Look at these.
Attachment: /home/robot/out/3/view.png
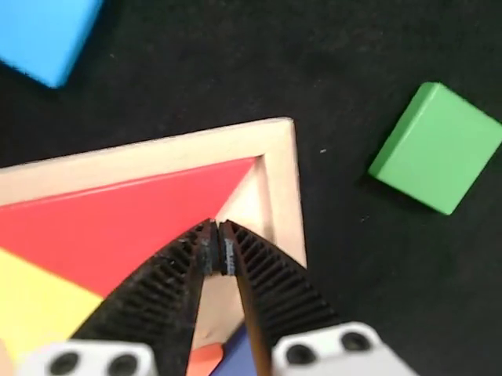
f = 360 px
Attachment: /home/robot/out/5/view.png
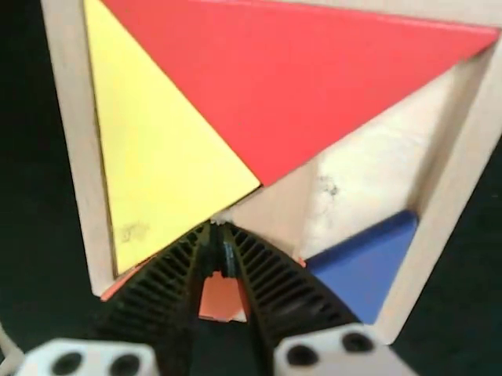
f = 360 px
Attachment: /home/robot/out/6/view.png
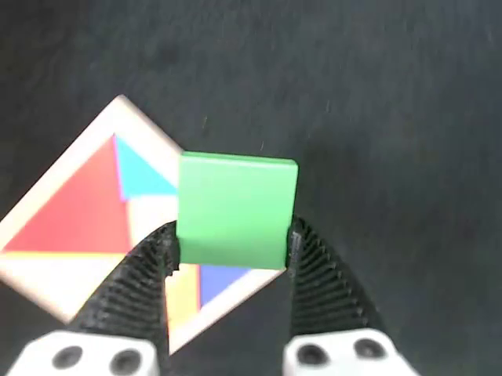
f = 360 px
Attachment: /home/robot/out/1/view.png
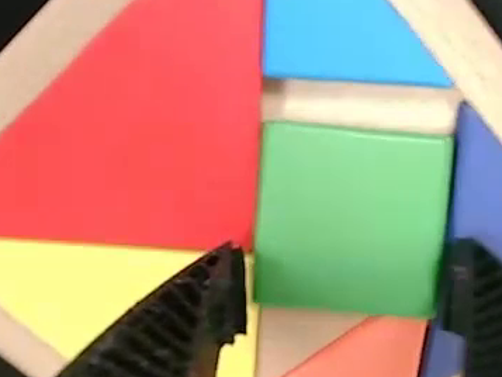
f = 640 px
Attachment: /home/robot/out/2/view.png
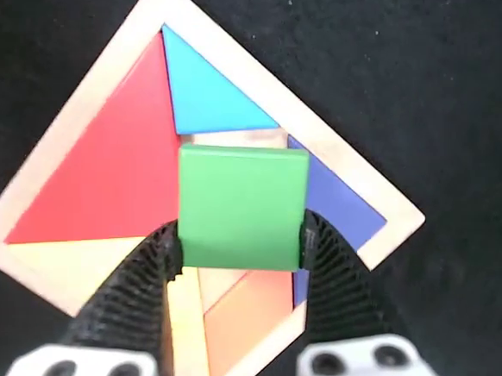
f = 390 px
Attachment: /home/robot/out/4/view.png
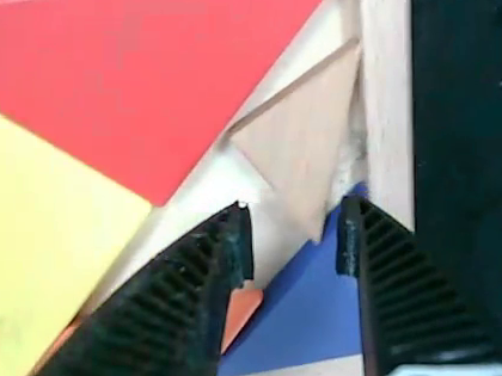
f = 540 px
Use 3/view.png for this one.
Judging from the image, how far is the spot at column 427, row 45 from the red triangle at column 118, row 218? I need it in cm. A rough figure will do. I'd say 12 centimetres.
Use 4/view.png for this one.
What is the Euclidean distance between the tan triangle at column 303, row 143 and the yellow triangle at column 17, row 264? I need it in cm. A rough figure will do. The distance is about 7 centimetres.
